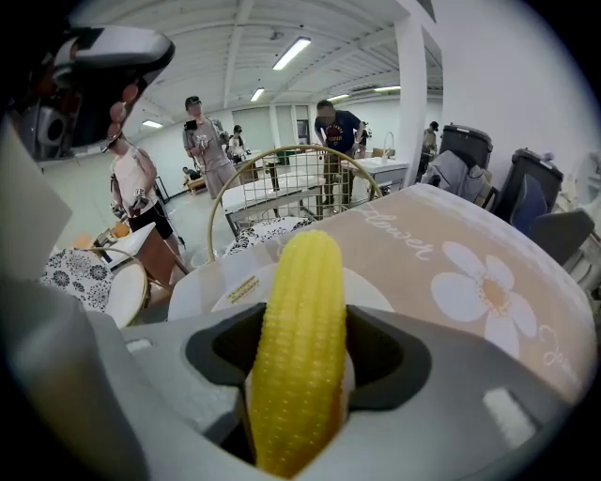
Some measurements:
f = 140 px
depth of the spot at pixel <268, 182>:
39.5 in
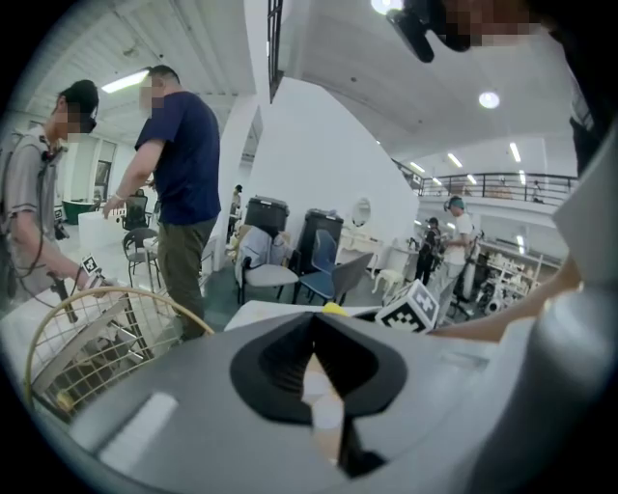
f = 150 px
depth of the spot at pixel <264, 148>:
86.8 in
